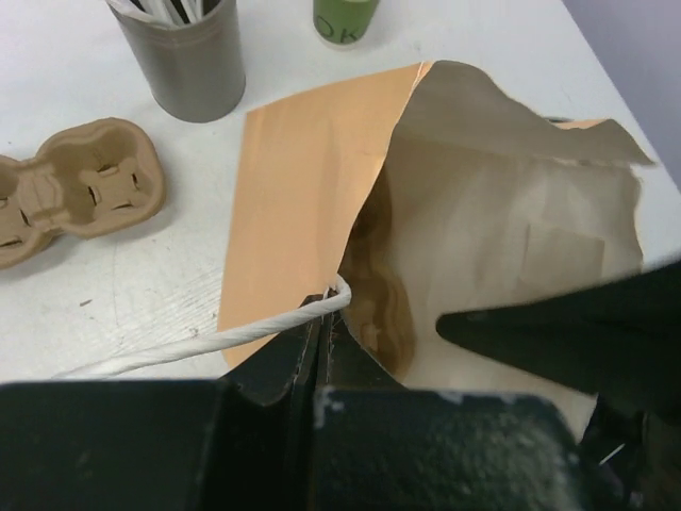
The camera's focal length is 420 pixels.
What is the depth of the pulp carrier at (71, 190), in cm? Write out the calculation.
Real size ≈ 10.0 cm
Endpoints: (53, 136), (88, 238)
Size in pixels = √((88 − 53)² + (238 − 136)²) = 108 px
Depth = focal length × real size ÷ size in pixels = 420 × 10.0 ÷ 108 = 38.9 cm
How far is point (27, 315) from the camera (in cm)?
40.9
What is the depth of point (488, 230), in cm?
23.4
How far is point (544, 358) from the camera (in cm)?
14.3
